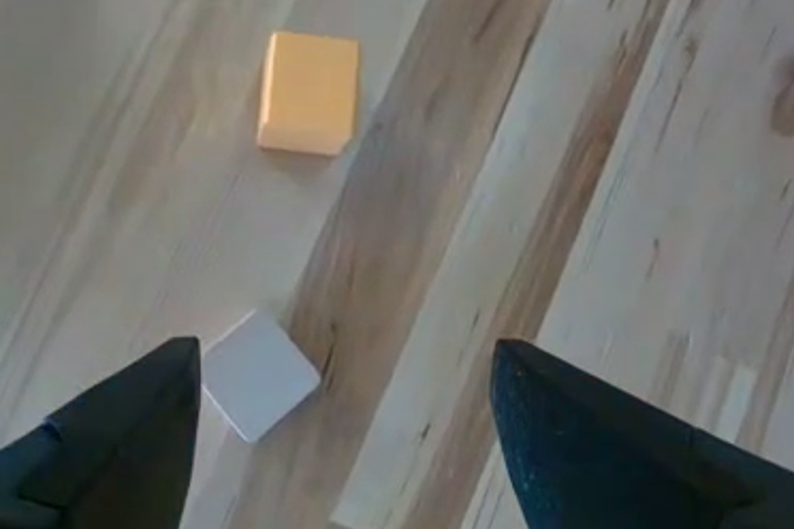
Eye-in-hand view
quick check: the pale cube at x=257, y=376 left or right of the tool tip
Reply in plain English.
With the gripper as reference, the pale cube at x=257, y=376 sits to the left.
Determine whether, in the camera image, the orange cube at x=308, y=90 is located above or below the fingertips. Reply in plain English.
The orange cube at x=308, y=90 appears above the fingertips in the camera image.
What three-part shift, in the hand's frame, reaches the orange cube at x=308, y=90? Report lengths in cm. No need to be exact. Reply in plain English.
Measured from the fingertips in the gripper frame, the orange cube at x=308, y=90 lies 1 cm left, 3 cm up and 12 cm forward.
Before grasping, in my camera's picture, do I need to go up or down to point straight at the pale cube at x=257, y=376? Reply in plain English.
In the camera picture, the jaws need to travel toward the pale cube at x=257, y=376 by going down.
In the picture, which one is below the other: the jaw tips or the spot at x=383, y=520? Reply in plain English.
In the picture, the spot at x=383, y=520 is below the jaw tips.
